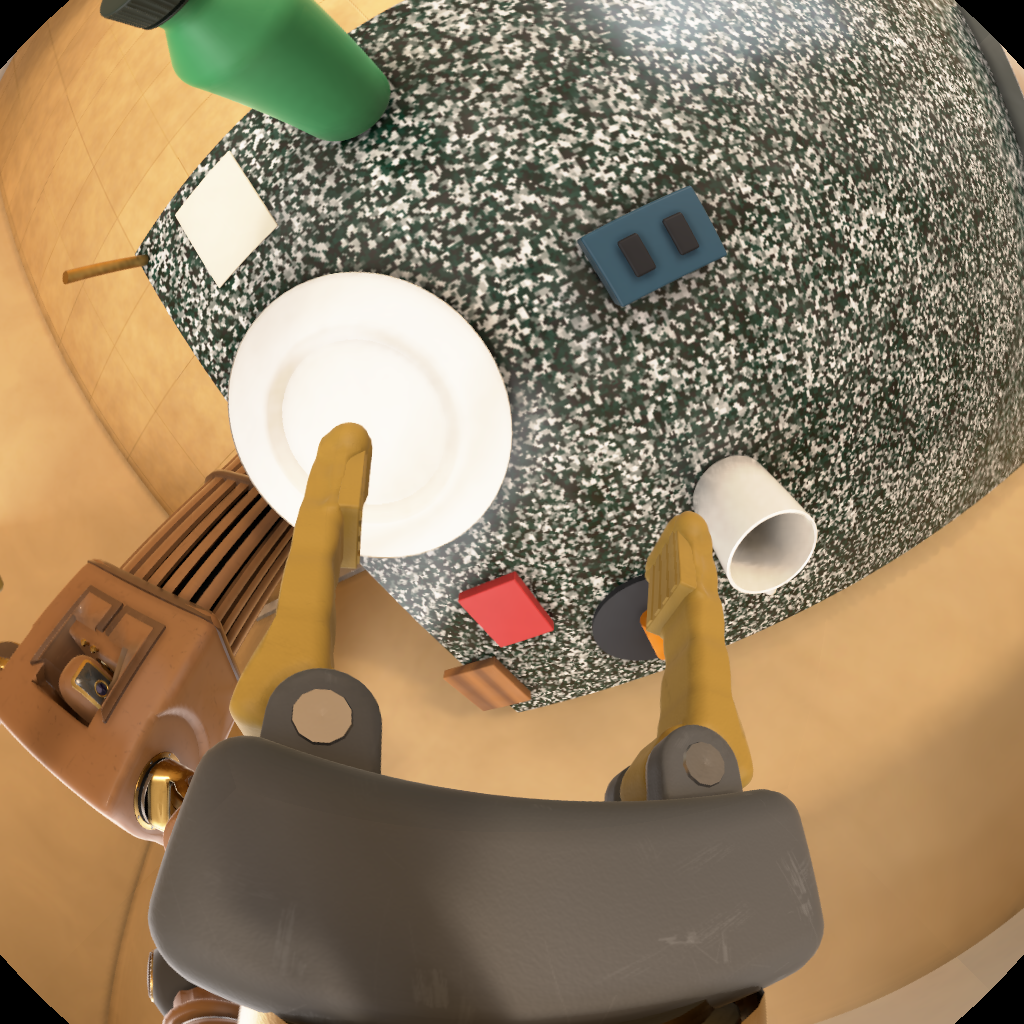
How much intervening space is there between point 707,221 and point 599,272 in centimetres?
8.7

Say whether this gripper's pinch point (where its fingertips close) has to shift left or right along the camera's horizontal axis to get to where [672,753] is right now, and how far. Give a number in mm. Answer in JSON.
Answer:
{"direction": "right", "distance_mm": 25}

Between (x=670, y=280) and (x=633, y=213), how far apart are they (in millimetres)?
52

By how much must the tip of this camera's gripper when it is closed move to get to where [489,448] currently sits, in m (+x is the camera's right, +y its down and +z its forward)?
(-0.021, -0.046, 0.182)

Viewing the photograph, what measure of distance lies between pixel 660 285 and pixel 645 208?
0.180 ft

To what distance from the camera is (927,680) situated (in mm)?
315

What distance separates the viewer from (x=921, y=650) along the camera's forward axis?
34.9cm

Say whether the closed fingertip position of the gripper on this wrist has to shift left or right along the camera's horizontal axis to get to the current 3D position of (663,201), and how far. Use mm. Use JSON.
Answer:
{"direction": "right", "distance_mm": 96}

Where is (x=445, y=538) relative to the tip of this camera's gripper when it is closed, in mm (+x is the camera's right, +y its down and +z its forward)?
(-64, 28, 232)

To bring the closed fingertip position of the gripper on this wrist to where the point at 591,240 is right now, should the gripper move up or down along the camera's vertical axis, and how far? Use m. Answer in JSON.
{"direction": "up", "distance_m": 0.172}

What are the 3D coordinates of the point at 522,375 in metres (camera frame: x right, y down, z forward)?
(0.008, -0.105, 0.301)

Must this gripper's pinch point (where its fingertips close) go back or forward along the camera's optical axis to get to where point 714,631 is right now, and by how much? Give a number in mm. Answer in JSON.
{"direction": "back", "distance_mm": 43}

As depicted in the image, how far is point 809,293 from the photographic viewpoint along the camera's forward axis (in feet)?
0.787

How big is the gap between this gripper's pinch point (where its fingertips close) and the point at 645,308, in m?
0.219

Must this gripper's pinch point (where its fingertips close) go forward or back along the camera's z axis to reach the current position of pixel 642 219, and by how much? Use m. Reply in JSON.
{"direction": "forward", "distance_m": 0.073}

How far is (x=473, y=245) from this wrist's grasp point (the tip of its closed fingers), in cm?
21.8

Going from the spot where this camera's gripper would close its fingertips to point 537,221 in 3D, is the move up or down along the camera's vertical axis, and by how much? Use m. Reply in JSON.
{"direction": "up", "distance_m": 0.199}

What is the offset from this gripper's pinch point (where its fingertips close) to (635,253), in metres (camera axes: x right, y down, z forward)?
(0.077, -0.164, 0.084)

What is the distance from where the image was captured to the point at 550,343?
28.6cm

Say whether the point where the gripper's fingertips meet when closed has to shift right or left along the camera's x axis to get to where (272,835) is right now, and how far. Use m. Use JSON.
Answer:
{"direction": "left", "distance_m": 0.027}
